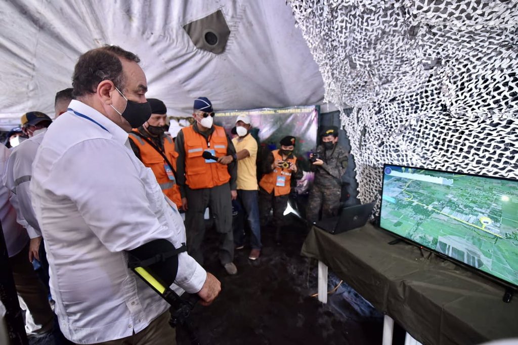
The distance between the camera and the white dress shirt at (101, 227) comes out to 83 centimeters.
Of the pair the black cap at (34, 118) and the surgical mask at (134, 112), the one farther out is the black cap.
